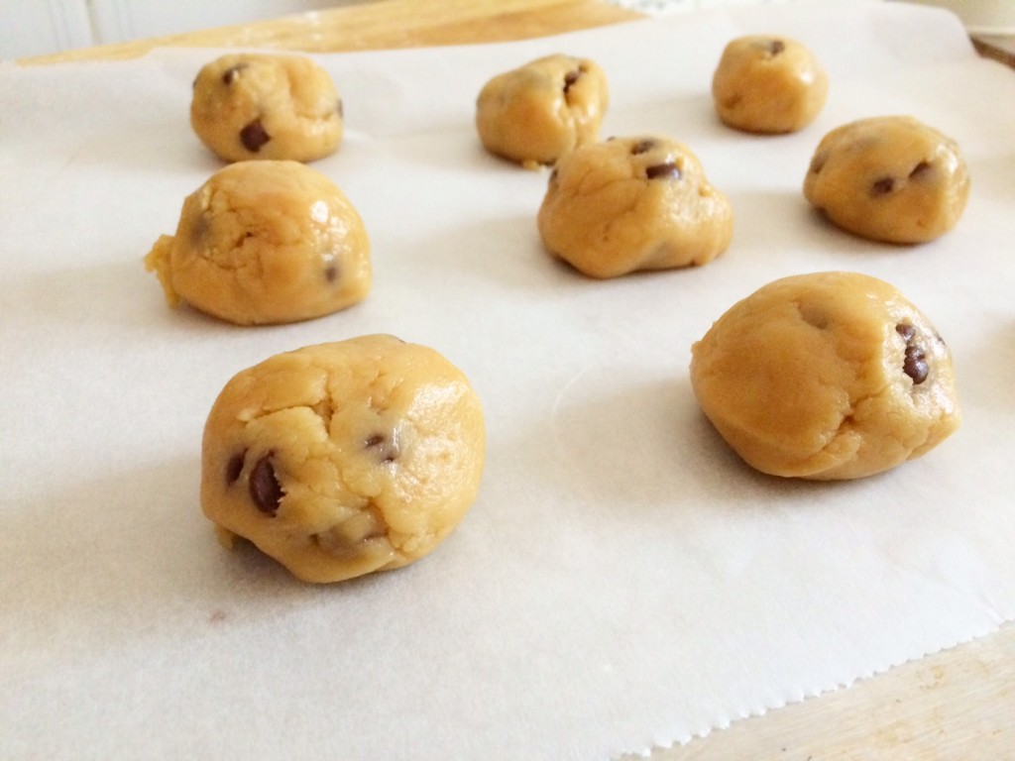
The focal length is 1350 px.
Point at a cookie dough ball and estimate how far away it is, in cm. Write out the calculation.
Position in the image: (343, 457)
Opposite edges: (201, 485), (483, 428)
Span in pixels = sqrt((483 - 201)**2 + (485 - 428)**2) = 288 px
Physical span ~ 4.2 cm
Depth = focal length * physical span / span in pixels = 1350 * 4.2 / 288 = 19.7 cm
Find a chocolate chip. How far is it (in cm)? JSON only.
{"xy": [265, 487], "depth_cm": 19.4}
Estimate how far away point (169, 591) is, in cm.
19.7
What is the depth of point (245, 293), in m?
0.24
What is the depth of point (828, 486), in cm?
21.9
